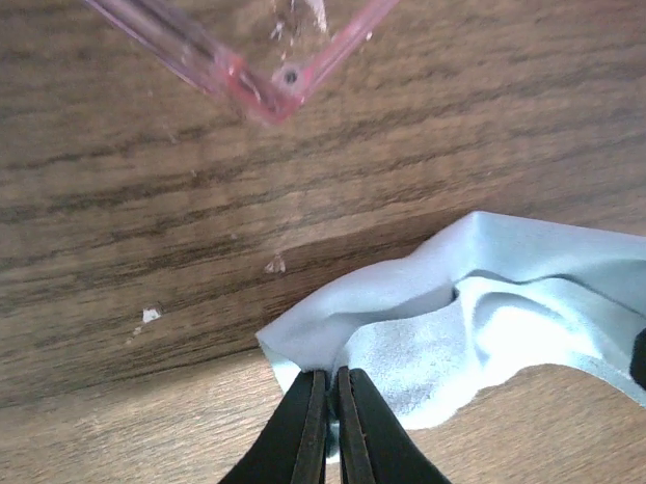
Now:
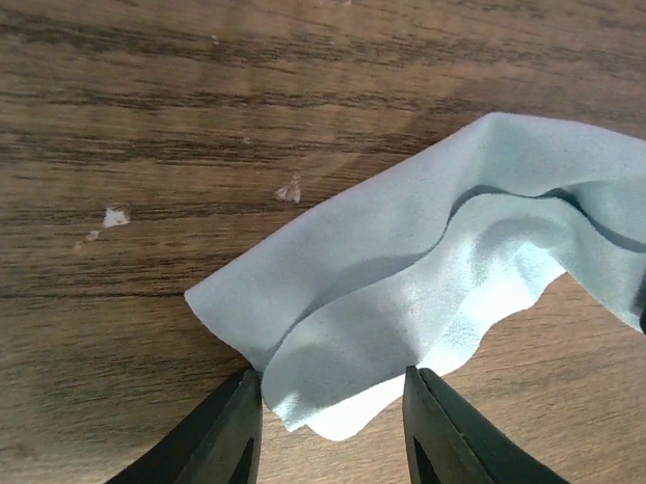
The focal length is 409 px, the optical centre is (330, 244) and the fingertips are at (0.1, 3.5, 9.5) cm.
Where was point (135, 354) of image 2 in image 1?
[186, 411]
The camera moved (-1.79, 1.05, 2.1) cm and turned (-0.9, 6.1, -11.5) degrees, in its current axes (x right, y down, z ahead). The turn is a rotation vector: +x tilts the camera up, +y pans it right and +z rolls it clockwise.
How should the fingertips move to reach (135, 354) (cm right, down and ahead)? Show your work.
Same point in image 1: (186, 411)
Lens distortion: small
Corrected for the turn = (186, 411) rotated by (0.9, -6.1, 11.5) degrees = (104, 374)
Parallax in x = 104 - 135 = -31 px
Pixels from centre = 104 - 330 = -226 px
Depth = (focal length · move right - pixels from centre · move ahead) / parallax = (409 · (-1.79) - (-226) · 2.1) / (-31) = (-732.11 - (-474.6)) / (-31) = -257.51 / (-31) = 8.3 cm
Right of the camera = (x - centre x) · depth / focal length = (135 - 330) · 8.3 / 409 = -4.0 cm
Down from the camera = (y - centre y) · depth / focal length = (354 - 244) · 8.3 / 409 = 2.2 cm
Offset = (right, down, depth) - fingertips = (-4.0, 2.2, 8.3) - (0.1, 3.5, 9.5) = (-4.1, -1.3, -1.2) cm
Between the fingers? maybe
